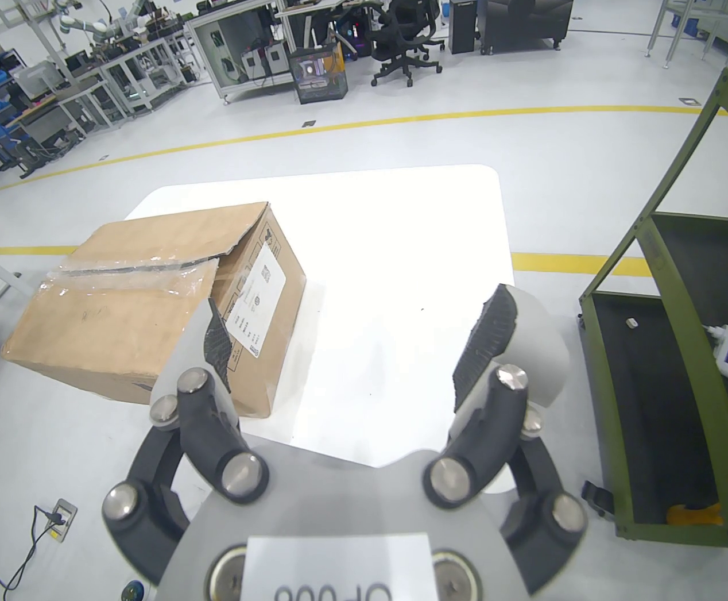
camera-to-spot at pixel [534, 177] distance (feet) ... 4.9
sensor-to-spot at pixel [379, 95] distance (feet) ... 8.2
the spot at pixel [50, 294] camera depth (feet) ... 1.1
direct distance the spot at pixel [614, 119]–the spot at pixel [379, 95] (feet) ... 6.2
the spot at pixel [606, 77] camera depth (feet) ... 6.8
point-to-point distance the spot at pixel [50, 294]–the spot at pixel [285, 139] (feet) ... 7.9
